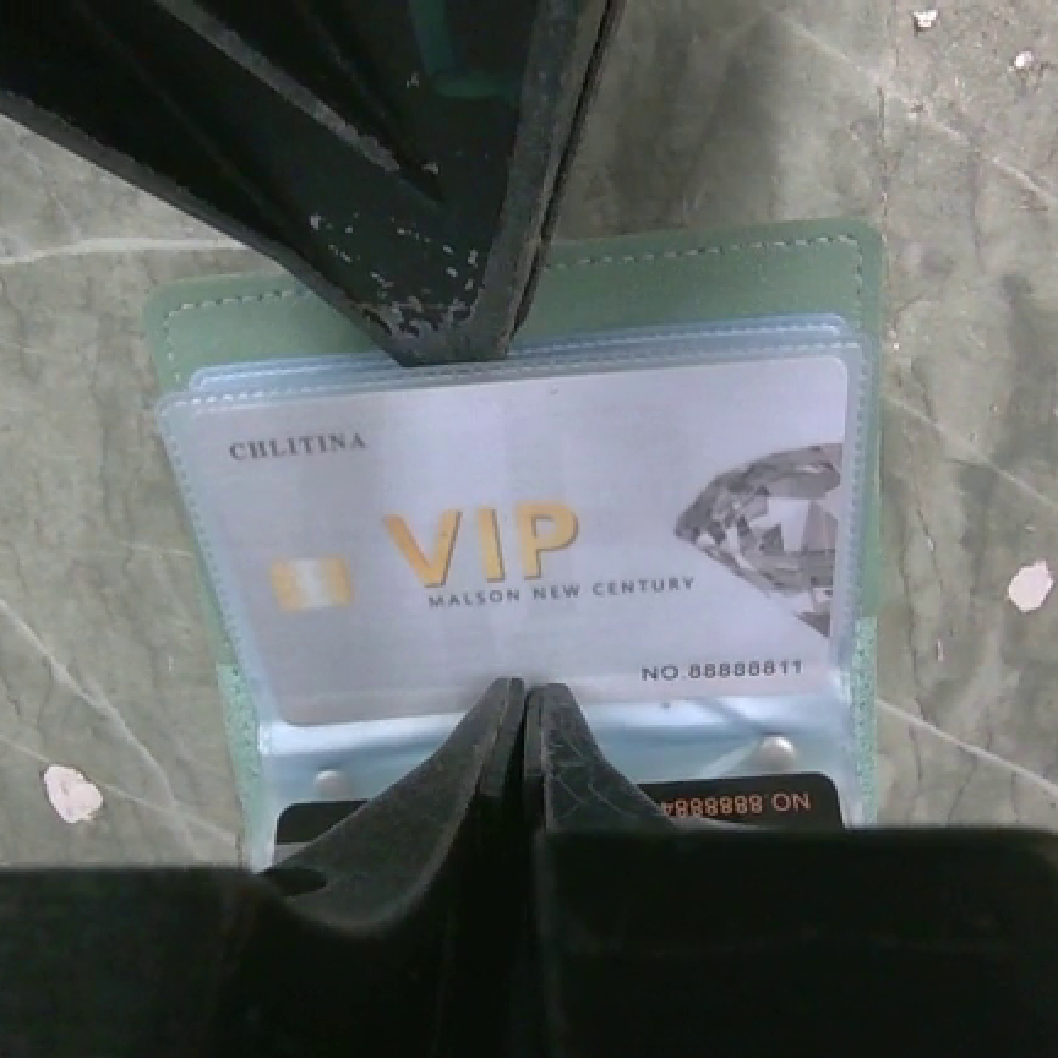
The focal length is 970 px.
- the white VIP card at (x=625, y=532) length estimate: 9.2 cm
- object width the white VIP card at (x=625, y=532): 4.8 cm
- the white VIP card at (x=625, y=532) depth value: 13.7 cm
